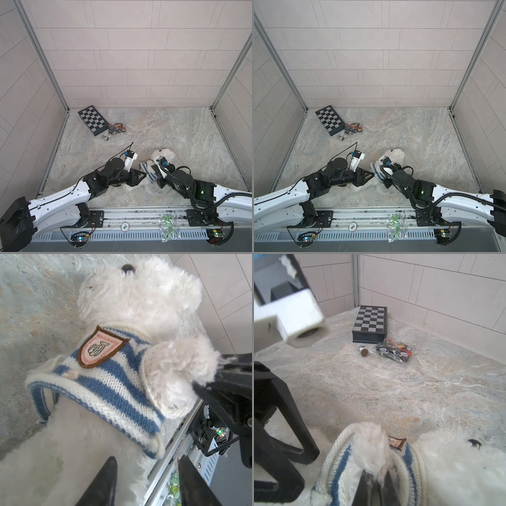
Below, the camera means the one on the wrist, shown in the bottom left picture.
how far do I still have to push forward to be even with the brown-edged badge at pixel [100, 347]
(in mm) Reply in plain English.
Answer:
The forward offset of the brown-edged badge at pixel [100, 347] from the gripper's fingertips along the approach axis is 54 mm.
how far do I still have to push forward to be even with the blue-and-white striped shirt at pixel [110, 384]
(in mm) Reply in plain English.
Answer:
The forward offset of the blue-and-white striped shirt at pixel [110, 384] from the gripper's fingertips along the approach axis is 26 mm.
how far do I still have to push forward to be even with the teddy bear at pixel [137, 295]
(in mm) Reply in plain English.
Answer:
The forward offset of the teddy bear at pixel [137, 295] from the gripper's fingertips along the approach axis is 108 mm.
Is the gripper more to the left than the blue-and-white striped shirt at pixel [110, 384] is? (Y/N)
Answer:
N
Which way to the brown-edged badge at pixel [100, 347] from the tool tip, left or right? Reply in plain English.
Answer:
Horizontally, the brown-edged badge at pixel [100, 347] is offset from the gripper to the left.
